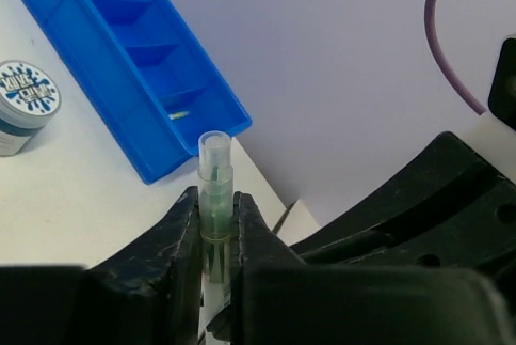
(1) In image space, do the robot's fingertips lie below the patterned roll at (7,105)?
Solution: yes
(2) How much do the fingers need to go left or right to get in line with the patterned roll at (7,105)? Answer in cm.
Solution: left: 18.9 cm
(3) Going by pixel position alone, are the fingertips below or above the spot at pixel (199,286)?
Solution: above
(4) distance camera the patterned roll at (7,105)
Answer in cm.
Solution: 35.4 cm
